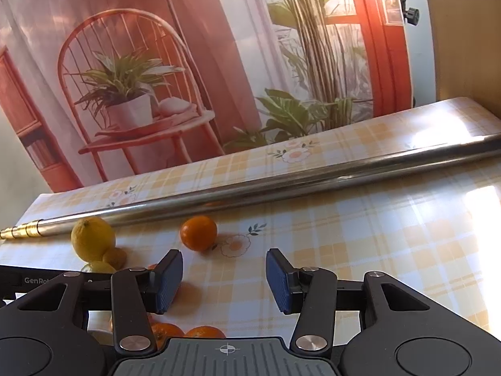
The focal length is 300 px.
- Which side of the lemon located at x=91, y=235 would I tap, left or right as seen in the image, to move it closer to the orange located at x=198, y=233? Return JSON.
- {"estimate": "left"}
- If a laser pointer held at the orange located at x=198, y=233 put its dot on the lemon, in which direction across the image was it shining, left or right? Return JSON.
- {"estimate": "left"}
